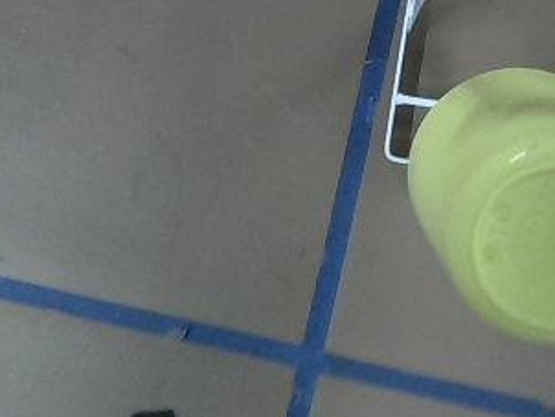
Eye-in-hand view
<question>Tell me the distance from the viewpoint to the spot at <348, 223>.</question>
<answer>15 inches.</answer>
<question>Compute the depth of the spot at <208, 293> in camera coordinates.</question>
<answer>15 inches.</answer>
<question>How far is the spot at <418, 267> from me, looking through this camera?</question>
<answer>15 inches.</answer>
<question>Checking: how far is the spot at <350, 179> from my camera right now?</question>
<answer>15 inches.</answer>
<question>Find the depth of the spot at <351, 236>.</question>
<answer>15 inches.</answer>
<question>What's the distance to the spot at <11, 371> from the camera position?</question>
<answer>16 inches.</answer>
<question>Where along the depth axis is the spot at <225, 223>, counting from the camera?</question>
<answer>15 inches.</answer>
